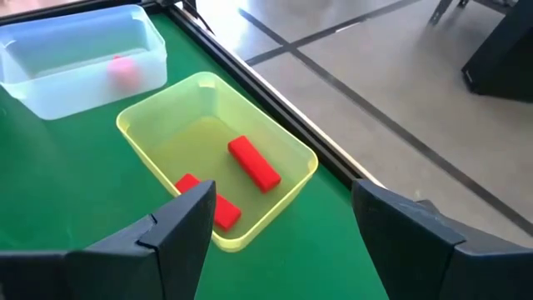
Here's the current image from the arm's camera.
fingertips → the red bar located at 254,163: 20.6 centimeters
the yellow bin located at 180,126 depth along approach from the gripper tips: 24.0 centimeters
the yellow bin located at 180,126 left/right of gripper: Left
